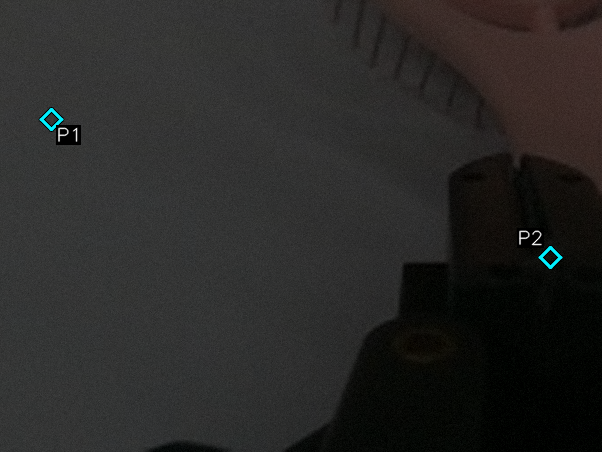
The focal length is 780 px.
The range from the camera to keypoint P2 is 77 mm.
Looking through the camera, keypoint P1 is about 153 mm away.
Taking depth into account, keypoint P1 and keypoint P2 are 106 mm apart.
